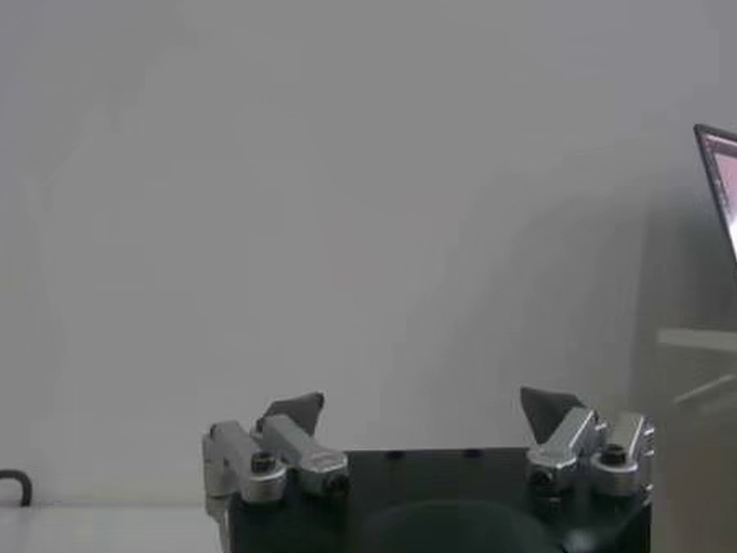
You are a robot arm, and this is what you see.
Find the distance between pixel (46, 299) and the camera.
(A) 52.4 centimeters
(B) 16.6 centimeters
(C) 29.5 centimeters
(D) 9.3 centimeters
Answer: (A)
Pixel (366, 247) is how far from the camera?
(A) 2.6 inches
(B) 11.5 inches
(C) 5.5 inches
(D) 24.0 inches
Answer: (D)
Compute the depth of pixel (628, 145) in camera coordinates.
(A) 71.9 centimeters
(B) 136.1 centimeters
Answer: (A)
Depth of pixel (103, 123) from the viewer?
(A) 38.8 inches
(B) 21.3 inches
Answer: (B)
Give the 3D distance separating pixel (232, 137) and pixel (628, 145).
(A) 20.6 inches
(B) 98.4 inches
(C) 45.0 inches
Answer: (A)
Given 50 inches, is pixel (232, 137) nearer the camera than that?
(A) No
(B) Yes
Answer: (B)
